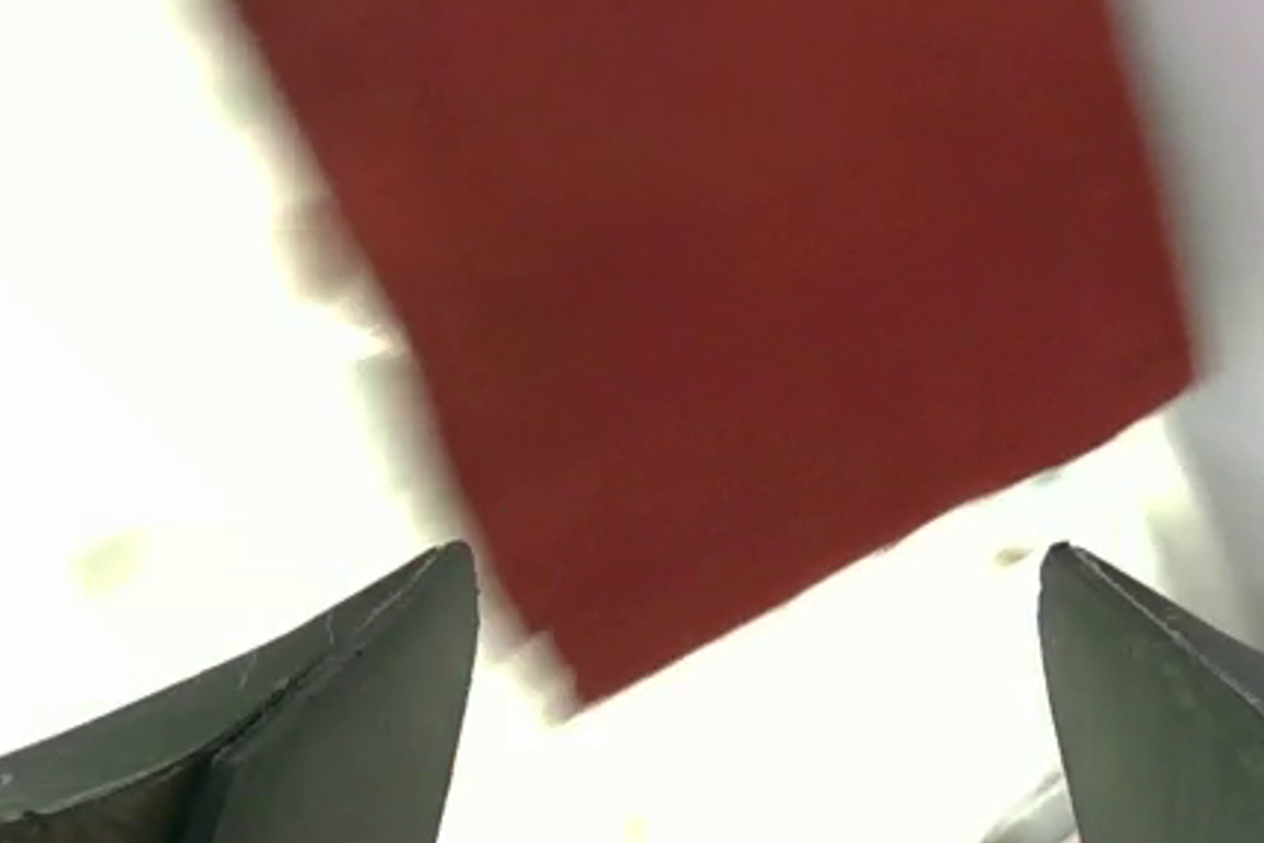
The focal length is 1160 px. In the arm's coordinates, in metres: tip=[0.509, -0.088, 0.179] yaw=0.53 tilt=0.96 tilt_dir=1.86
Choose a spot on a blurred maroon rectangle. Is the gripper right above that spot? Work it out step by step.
Blurred maroon rectangle: pixel (717, 187)
Going straight down, the gripper lands at: (561, 532)
Offset right in the picture ≈ 0.037 m
Offset up in the picture ≈ 0.091 m
Picture right, in the arm's axes = (cos(yaw), sin(yaw)) = (cos(0.53), sin(0.53)) = (0.863, 0.506)
Picture up, in the arm's axes = (-sin(yaw), cos(yaw)) = (-0.506, 0.863)
Move = offset right * picture right + offset up * picture up = 0.037 * (0.863, 0.506) + 0.091 * (-0.506, 0.863) = (-0.014, 0.097) m
Goal = tip + move = (0.509, -0.088) + (-0.014, 0.097) = (0.495, 0.009) m
Distance to move = sqrt((-0.014)^2 + 0.097^2) = 0.098 m
Lined up (within 0.02 m)? 0.098 >= 0.02, so no
